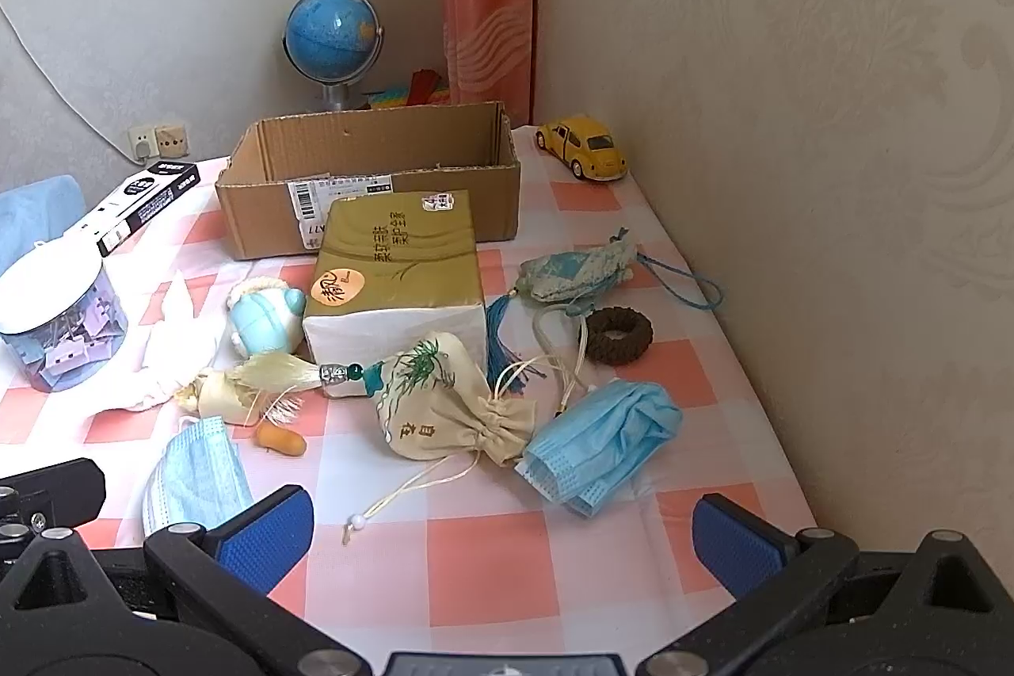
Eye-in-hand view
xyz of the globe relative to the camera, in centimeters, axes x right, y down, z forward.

(-34.6, -65.1, 103.0)

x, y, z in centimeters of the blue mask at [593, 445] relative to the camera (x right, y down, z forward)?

(4.0, 4.0, 26.5)

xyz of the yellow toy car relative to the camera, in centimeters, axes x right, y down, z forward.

(6.9, -20.0, 52.1)

